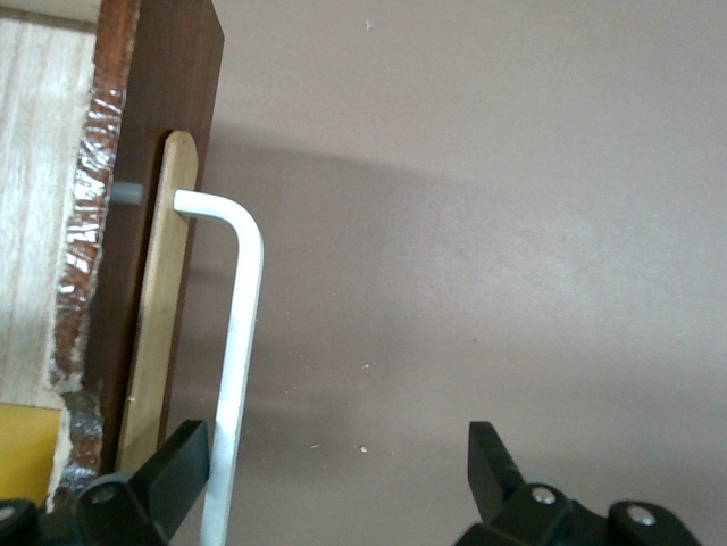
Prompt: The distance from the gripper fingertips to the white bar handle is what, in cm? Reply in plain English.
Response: The Euclidean distance from the gripper fingertips to the white bar handle is 10.1 cm.

